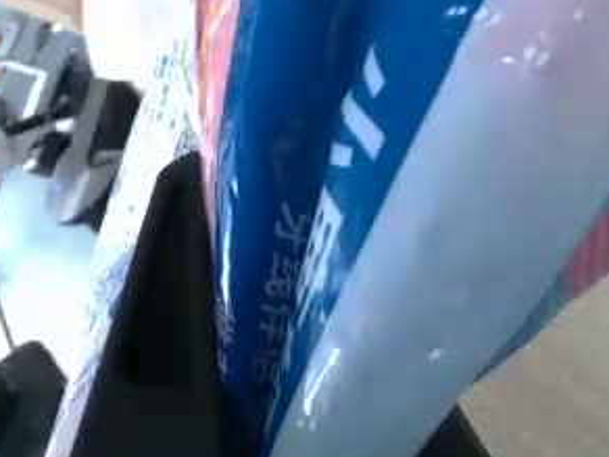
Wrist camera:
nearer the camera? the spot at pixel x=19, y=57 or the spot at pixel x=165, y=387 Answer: the spot at pixel x=165, y=387
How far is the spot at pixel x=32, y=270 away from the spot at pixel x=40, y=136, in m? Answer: around 0.82 m
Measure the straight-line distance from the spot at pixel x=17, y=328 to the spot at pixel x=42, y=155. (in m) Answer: around 0.91 m
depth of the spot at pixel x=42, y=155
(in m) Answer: around 2.23 m
